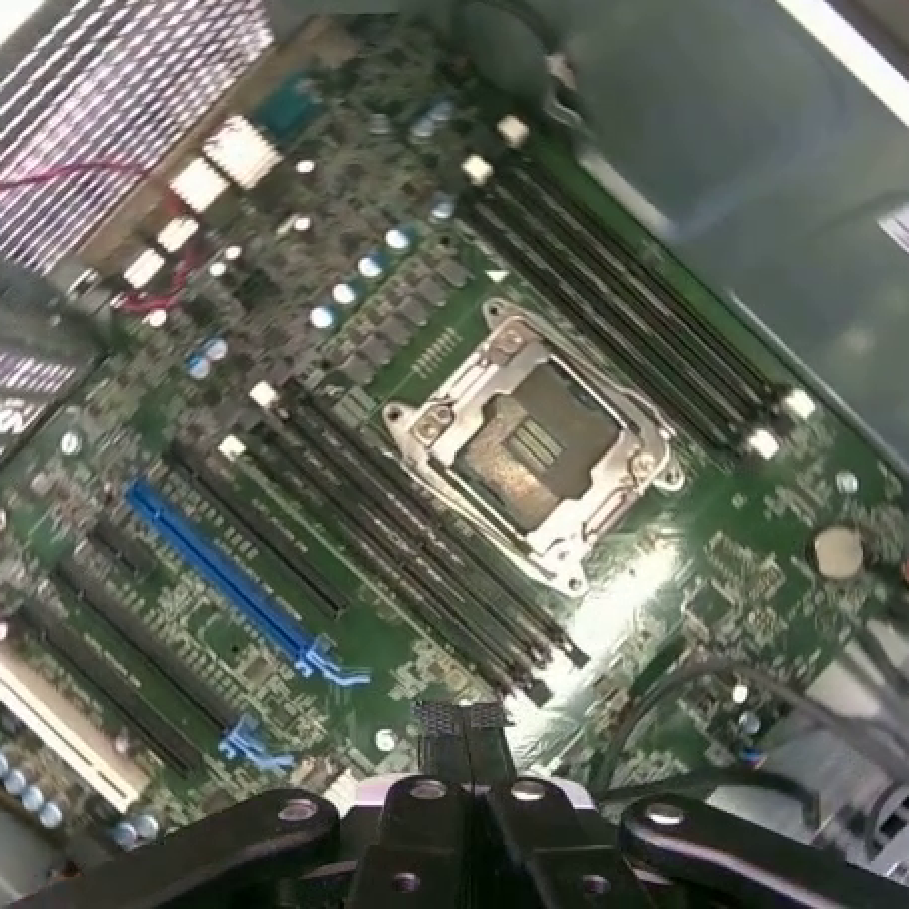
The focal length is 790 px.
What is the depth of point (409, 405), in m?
0.305
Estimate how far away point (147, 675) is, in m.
0.303
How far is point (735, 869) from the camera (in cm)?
8.3
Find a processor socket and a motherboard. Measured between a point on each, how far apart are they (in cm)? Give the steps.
Processor socket: at (531, 443), depth: about 30.5 cm
Motherboard: at (415, 437), depth: about 30.2 cm
Difference in the image plane: about 4.5 cm
Depth difference = 30.5 - 30.2 = 0.3 cm
Distance = sqrt(difference in the image plane^2 + depth difference^2) = sqrt(4.5^2 + 0.3^2) = 4.5 cm
